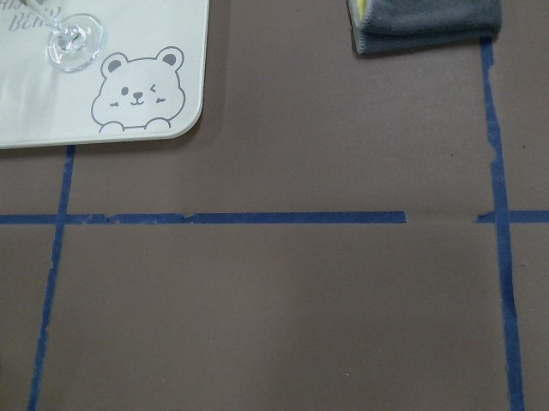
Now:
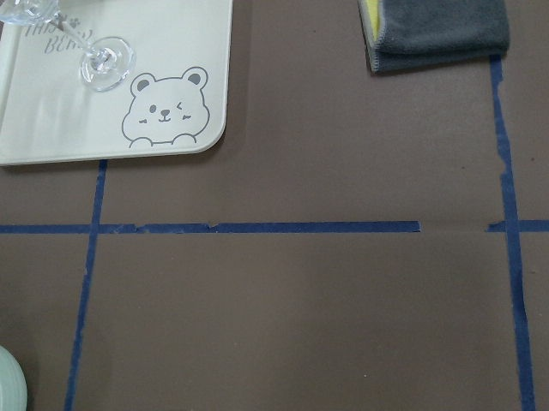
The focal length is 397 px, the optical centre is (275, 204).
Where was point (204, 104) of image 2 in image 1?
[179, 87]
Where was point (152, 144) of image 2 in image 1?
[123, 129]
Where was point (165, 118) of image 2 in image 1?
[137, 101]
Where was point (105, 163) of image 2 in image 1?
[73, 148]
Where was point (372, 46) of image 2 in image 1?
[358, 26]
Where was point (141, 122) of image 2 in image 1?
[112, 105]
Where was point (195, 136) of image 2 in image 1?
[169, 120]
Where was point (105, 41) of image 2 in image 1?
[74, 18]
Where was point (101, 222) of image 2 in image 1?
[68, 212]
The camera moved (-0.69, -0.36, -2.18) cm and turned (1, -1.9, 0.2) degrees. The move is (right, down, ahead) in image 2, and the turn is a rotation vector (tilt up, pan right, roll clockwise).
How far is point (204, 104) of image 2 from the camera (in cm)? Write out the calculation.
Same point in image 1: (179, 87)
Lens distortion: small
Without the rotation = (179, 87) rotated by (-1, 1.9, -0.2) degrees = (193, 96)
Shift in x = 193 - 204 = -11 px
Pixels from centre = 193 - 275 = -82 px
Depth = (focal length × move right - pixels from centre × move ahead) / shift = (397 × (-0.69) - (-82) × (-2.18)) / (-11) = (-273.93 - 178.76) / (-11) = -452.69 / (-11) = 41.2 cm
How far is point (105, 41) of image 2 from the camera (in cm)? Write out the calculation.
Same point in image 1: (74, 18)
Lens distortion: small
Without the rotation = (74, 18) rotated by (-1, 1.9, -0.2) degrees = (91, 30)
Shift in x = 91 - 105 = -14 px
Pixels from centre = 91 - 275 = -184 px
Depth = (focal length × move right - pixels from centre × move ahead) / shift = (397 × (-0.69) - (-184) × (-2.18)) / (-14) = (-273.93 - 401.12) / (-14) = -675.05 / (-14) = 48.2 cm
